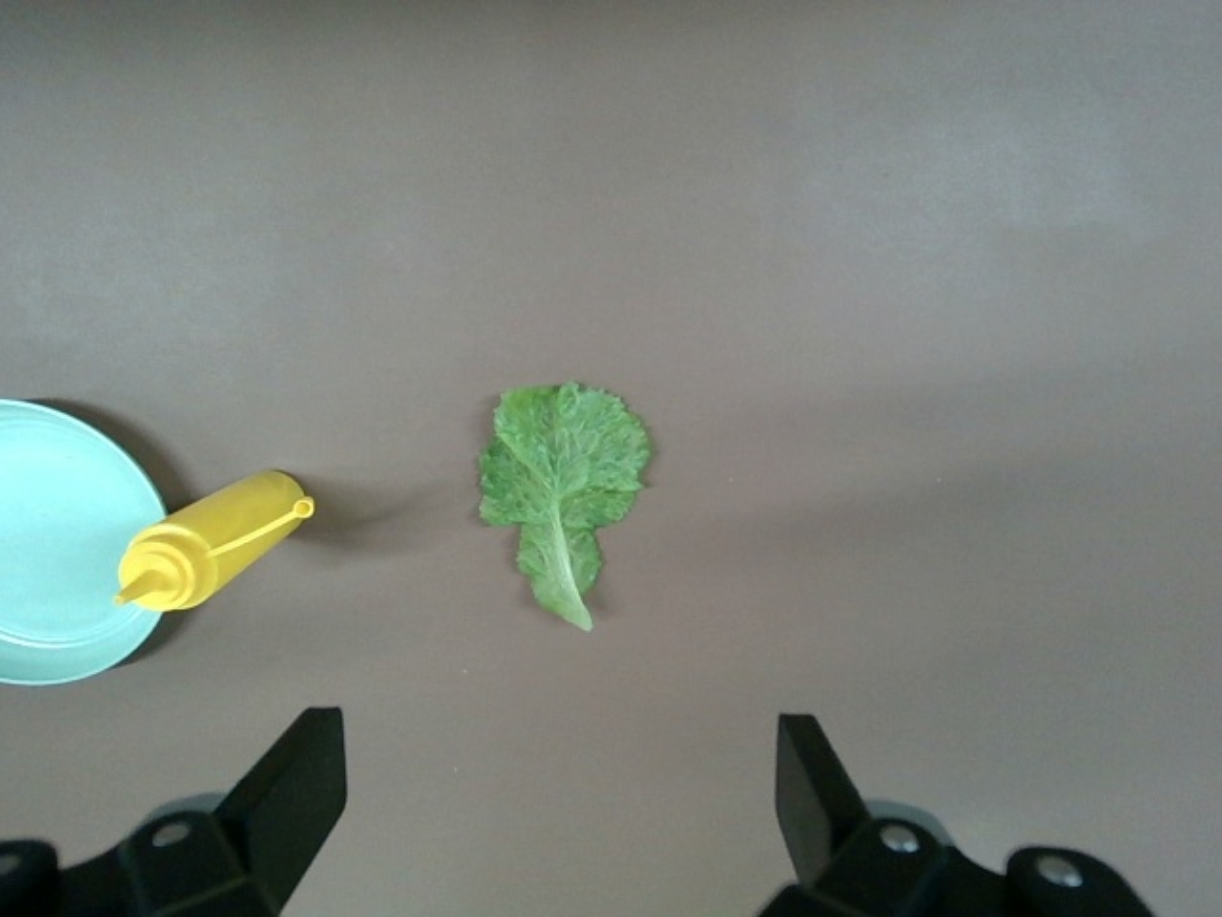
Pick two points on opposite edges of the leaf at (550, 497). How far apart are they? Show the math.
Real size ≈ 13.8 cm
Opposite edges: (524, 572), (589, 388)
Apparent size = √((589 - 524)² + (572 - 388)²) = 195 px
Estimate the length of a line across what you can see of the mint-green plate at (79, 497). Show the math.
Real size ≈ 17.8 cm
Opposite edges: (82, 423), (82, 677)
Apparent size = 677 - 423 = 254 px
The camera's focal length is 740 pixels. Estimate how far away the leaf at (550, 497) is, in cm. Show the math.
Depth = focal length × real size / apparent size = 740 × 13.8 / 195 = 52.4 cm
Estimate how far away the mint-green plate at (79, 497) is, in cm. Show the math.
Depth = focal length × real size / apparent size = 740 × 17.8 / 254 = 51.9 cm
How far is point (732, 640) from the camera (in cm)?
56.0
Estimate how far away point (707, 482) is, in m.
0.53
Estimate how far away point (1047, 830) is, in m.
0.61
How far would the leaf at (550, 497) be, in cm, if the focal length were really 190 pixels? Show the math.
Depth = focal length × real size / apparent size = 190 × 13.8 / 195 = 13.4 cm
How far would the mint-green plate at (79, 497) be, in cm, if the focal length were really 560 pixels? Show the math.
Depth = focal length × real size / apparent size = 560 × 17.8 / 254 = 39.2 cm
